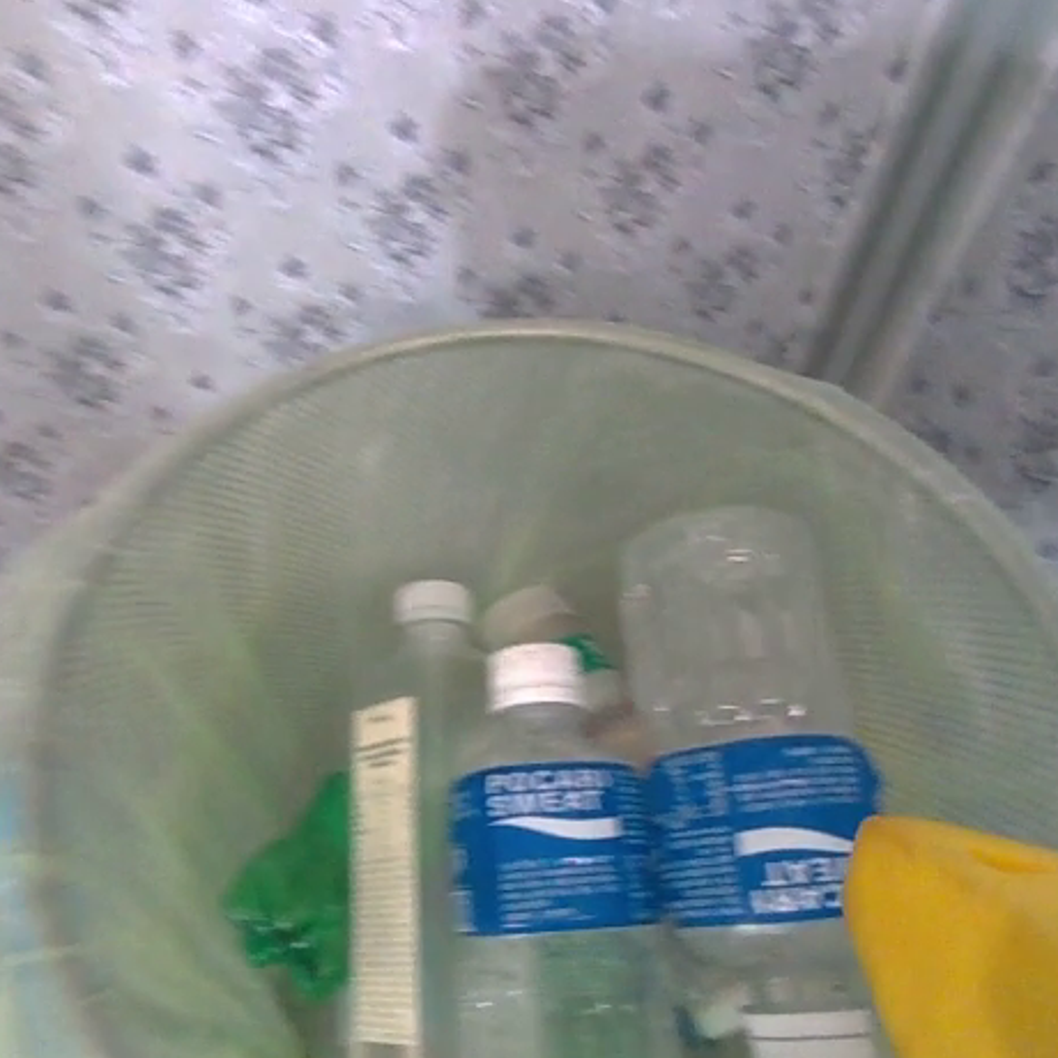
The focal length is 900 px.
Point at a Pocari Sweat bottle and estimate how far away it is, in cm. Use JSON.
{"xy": [560, 969], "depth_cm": 24.5}
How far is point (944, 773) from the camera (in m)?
0.251
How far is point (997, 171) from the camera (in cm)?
40.9
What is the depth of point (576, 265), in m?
0.470
